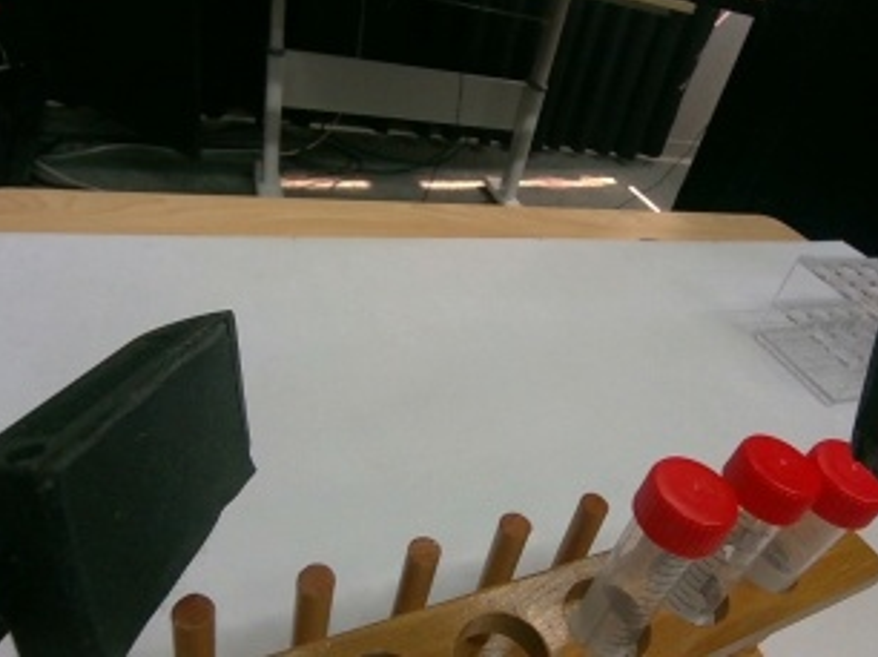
I'm trying to figure out if the red cap at (687, 509) or the wooden tube rack is closer to the camera. Which?
the red cap

How far should the jaws open to grab the red cap at (687, 509)?
~2.0 centimeters

